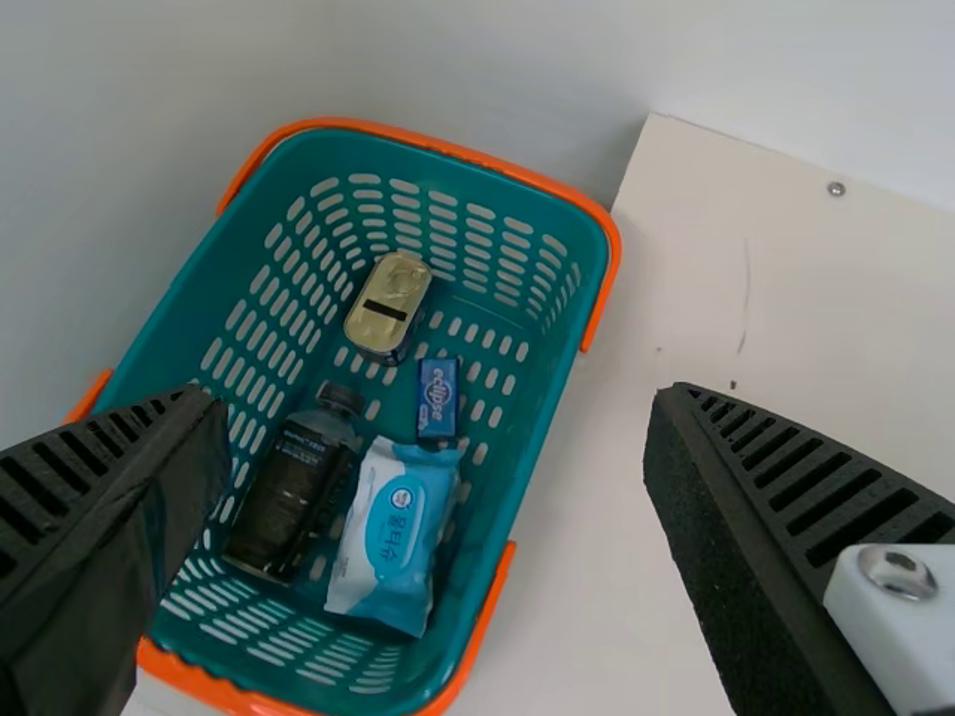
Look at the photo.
What would you say the width of the coffee bottle is? Answer: 0.081 m.
the depth at the small blue rectangular box? Answer: 0.532 m.
So how long's the coffee bottle? Answer: 0.163 m.
Find the distance between the teal basket and the camera. Answer: 0.337 m.
Edge to edge, how wide is the small blue rectangular box? Answer: 0.035 m.
Give an estimate of the overall length of the small blue rectangular box. Answer: 0.077 m.
